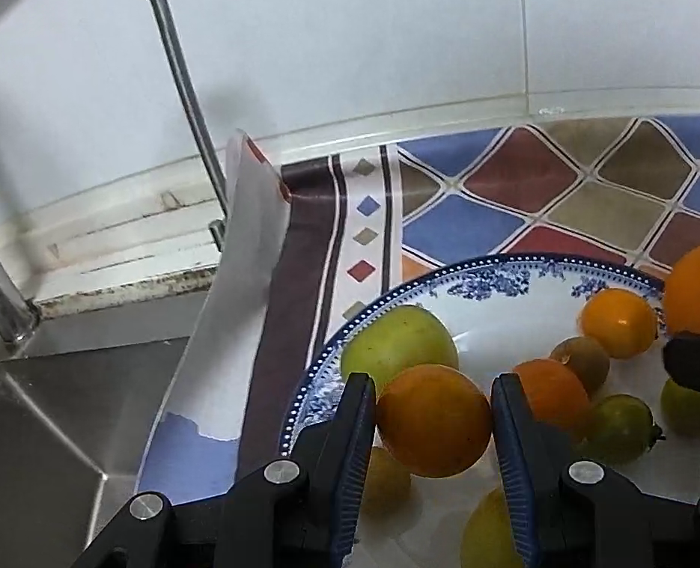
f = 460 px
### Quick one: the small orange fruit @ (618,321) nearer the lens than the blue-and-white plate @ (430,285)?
yes

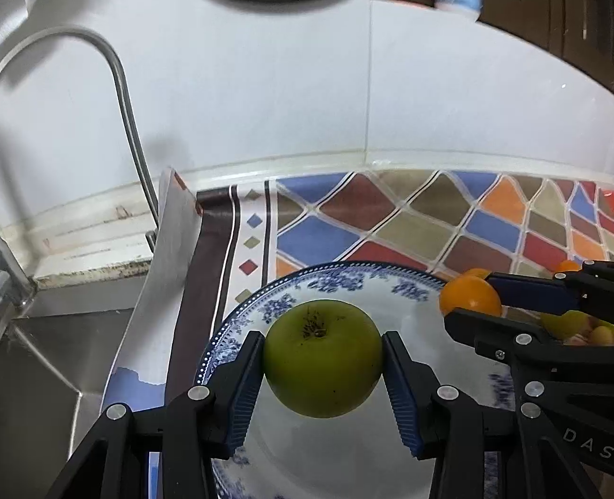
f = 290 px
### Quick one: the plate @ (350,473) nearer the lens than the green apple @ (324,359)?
no

